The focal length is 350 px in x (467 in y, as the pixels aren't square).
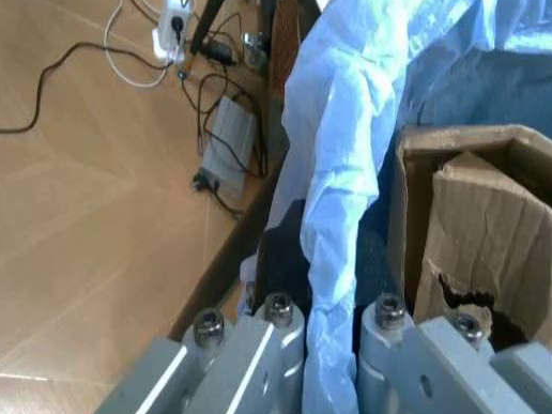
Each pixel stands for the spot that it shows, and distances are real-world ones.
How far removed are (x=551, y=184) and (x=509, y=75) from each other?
42 mm

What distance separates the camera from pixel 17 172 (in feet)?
2.654

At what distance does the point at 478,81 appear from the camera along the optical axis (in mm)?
153

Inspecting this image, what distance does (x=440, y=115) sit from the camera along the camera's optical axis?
0.161m

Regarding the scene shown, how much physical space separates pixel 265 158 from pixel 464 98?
106.1cm

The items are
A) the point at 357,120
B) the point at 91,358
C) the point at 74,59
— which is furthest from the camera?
the point at 74,59

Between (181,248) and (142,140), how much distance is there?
26.7cm

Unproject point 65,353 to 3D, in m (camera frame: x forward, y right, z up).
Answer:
(0.719, -0.434, -0.228)

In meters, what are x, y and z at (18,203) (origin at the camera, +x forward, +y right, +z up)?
(0.785, -0.572, 0.005)

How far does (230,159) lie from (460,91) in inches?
37.08

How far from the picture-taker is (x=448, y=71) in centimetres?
14.8

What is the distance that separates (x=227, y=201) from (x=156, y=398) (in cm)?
99.9

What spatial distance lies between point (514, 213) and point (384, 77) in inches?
3.16

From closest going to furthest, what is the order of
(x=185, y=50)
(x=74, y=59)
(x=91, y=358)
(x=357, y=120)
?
(x=357, y=120), (x=91, y=358), (x=74, y=59), (x=185, y=50)

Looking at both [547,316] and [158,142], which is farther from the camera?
[158,142]

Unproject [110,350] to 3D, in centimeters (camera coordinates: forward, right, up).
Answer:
(75.8, -36.0, -23.5)

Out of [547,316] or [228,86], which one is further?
[228,86]

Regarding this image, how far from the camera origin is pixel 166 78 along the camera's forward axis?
3.699 feet

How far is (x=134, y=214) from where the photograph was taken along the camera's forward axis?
905 mm

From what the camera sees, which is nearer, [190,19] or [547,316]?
[547,316]

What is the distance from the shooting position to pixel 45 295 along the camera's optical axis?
0.743 meters

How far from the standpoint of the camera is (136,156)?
97.4 centimetres

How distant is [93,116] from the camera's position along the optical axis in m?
0.955
